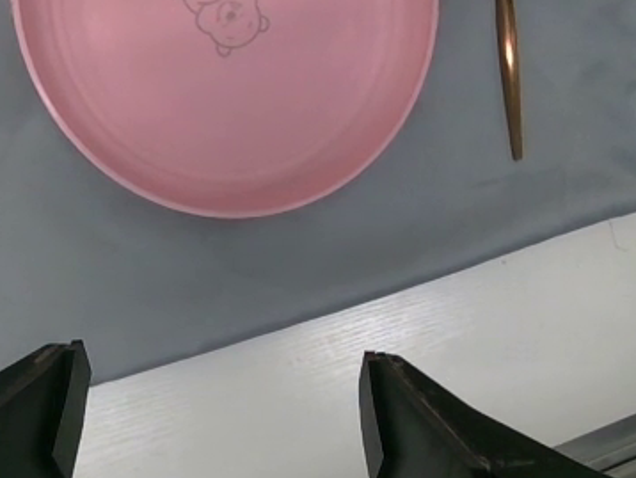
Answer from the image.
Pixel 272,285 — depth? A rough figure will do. Around 37cm
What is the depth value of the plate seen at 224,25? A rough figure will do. Around 34cm
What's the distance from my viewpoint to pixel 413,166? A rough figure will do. Around 39cm
